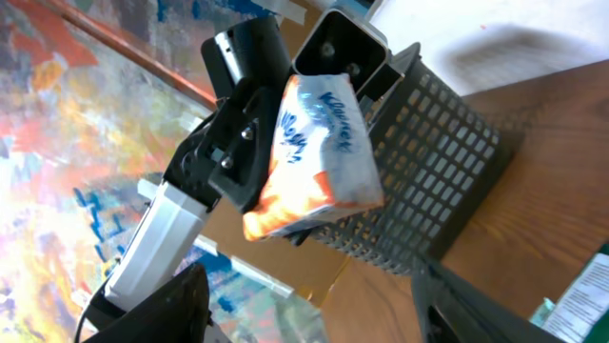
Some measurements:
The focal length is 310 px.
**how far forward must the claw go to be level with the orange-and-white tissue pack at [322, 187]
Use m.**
approx. 0.016 m

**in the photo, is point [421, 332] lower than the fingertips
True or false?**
true

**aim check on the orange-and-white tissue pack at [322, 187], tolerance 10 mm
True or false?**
false

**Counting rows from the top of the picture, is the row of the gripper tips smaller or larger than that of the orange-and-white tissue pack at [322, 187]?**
larger

